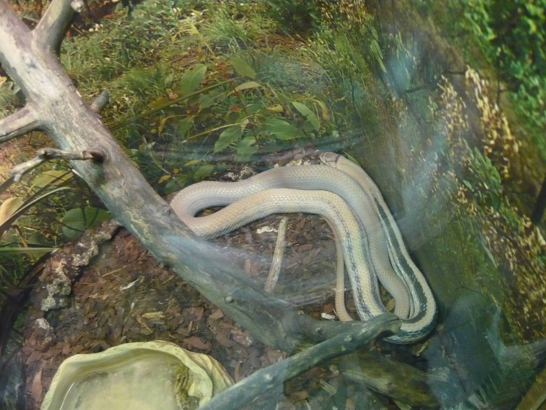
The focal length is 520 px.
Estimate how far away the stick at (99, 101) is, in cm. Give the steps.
Edge pixels: (109, 92), (92, 110)
Actual size: about 4.2 cm
Size in the image = sqrt((109 - 92)^2 + (110 - 92)^2) = 25 px
Depth = focal length * actual size / size in the image = 520 * 4.2 / 25 = 87.4 cm
